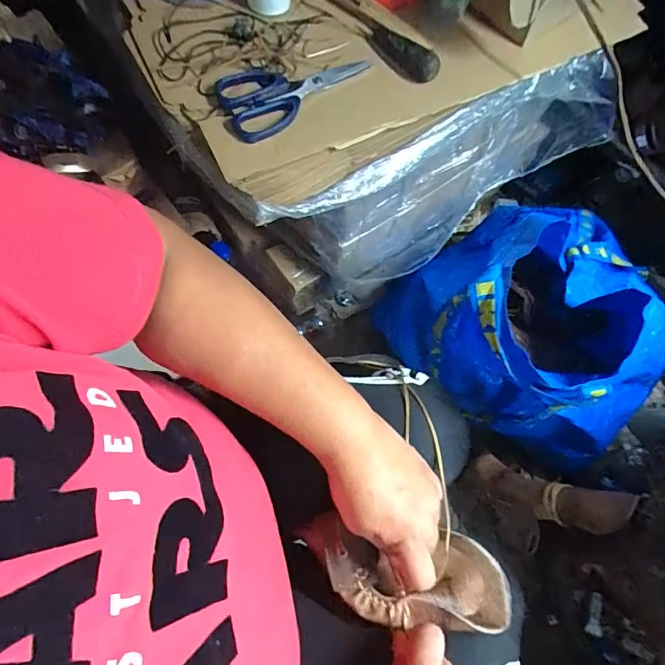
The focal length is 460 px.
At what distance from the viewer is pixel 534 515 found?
66.2 cm

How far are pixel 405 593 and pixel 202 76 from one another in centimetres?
53.6

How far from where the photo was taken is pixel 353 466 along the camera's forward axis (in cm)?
33.0

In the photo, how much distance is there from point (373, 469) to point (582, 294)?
56.7 centimetres

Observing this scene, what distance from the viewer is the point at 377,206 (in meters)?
0.561

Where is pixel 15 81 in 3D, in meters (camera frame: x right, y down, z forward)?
(-0.337, -0.267, 0.492)

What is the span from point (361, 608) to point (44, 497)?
26.7cm

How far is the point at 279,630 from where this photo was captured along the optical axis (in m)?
0.291

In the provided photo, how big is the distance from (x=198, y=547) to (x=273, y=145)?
15.42 inches

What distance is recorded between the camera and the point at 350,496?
333 millimetres

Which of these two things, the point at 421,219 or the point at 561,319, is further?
the point at 561,319

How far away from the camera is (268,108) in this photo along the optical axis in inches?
19.33

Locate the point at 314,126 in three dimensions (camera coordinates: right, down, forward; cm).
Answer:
(-1.9, -21.4, 48.3)

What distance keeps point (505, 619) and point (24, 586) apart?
0.340 meters

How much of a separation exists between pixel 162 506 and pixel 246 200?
353 millimetres

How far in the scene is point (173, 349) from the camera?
0.318 meters

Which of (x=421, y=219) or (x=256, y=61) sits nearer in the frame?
(x=256, y=61)

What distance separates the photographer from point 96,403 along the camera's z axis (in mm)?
207

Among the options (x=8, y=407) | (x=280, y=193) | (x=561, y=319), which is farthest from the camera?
(x=561, y=319)

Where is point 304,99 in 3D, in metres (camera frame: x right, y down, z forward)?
(-0.030, -0.244, 0.489)

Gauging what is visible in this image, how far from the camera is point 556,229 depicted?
61.3 centimetres

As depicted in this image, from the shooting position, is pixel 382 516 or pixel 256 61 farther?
pixel 256 61

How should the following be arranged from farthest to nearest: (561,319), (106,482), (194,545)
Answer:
1. (561,319)
2. (194,545)
3. (106,482)
